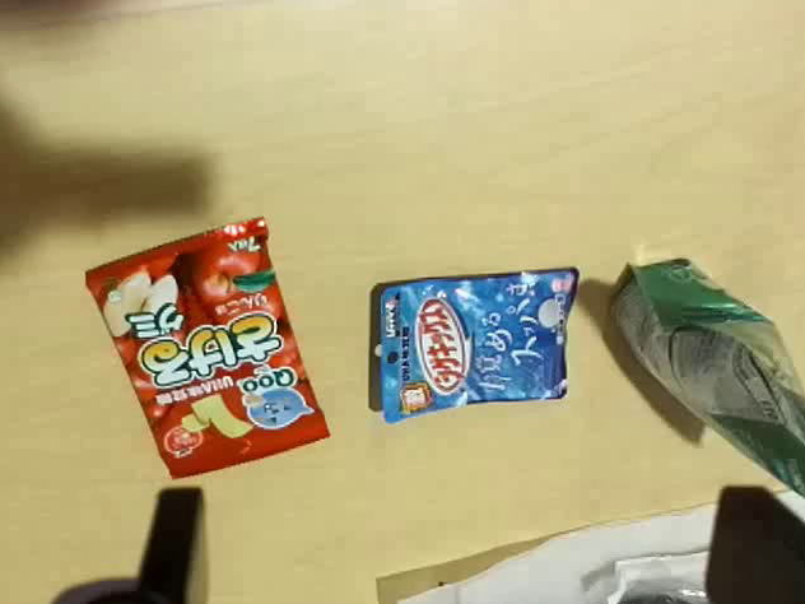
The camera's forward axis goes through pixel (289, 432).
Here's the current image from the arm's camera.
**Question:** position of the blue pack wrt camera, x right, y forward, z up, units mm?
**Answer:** (109, 550, 51)

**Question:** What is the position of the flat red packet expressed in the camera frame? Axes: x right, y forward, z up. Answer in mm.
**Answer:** (-46, 525, 47)

